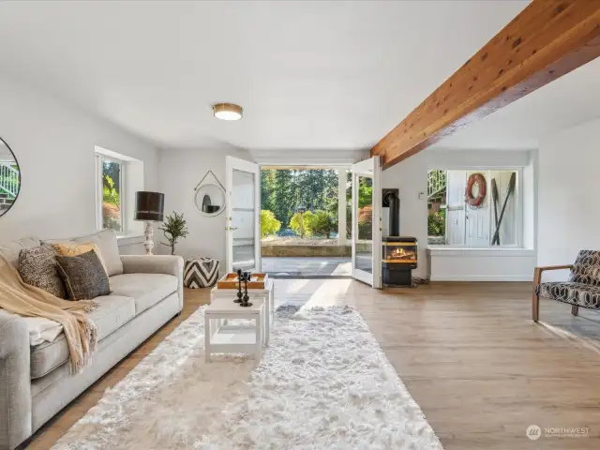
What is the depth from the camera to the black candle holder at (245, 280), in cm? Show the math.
Edge pixels: (246, 271), (245, 307)
Actual size across the line of sight: about 27.0 cm
Size in pixels = sqrt((246 - 245)^2 + (307 - 271)^2) = 36 px
Focal length: about 350 px
Depth = focal length * actual size / size in pixels = 350 * 27.0 / 36 = 262.5 cm
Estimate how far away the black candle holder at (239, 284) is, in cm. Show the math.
Edge pixels: (241, 269), (238, 303)
Actual size across the line of sight: about 26.8 cm
Size in pixels = sqrt((241 - 238)^2 + (303 - 269)^2) = 34 px
Depth = focal length * actual size / size in pixels = 350 * 26.8 / 34 = 275.9 cm
